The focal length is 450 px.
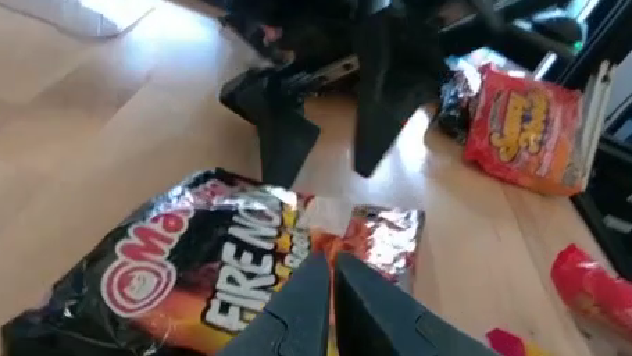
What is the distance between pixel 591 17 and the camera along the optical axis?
534mm

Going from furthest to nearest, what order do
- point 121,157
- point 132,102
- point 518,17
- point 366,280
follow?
point 518,17
point 132,102
point 121,157
point 366,280

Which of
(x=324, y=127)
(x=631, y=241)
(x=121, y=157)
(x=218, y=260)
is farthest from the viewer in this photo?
(x=631, y=241)

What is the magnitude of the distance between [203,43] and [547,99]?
0.351m

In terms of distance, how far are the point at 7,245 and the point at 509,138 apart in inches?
16.51

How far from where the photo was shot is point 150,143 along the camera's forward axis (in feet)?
0.946

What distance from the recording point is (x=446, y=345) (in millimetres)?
64

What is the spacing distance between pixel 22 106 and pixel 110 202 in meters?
0.096

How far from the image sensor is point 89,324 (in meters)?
0.126

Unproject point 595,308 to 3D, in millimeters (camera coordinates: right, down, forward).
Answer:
(123, 58, 205)

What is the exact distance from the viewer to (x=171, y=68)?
0.375 meters

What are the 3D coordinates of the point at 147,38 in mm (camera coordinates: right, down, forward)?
(-154, -128, 405)

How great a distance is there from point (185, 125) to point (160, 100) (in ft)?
0.111

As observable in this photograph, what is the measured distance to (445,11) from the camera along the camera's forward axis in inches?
9.22

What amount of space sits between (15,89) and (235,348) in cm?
29.4

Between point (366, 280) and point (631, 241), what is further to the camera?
point (631, 241)

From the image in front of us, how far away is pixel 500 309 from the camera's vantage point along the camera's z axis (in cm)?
29.7

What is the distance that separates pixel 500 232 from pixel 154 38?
0.348 metres

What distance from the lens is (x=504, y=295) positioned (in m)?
0.312

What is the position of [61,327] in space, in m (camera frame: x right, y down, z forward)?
(-0.074, 0.043, 0.124)

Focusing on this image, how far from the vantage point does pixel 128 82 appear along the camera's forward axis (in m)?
0.335

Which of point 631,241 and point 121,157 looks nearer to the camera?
point 121,157

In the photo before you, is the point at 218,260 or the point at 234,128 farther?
the point at 234,128
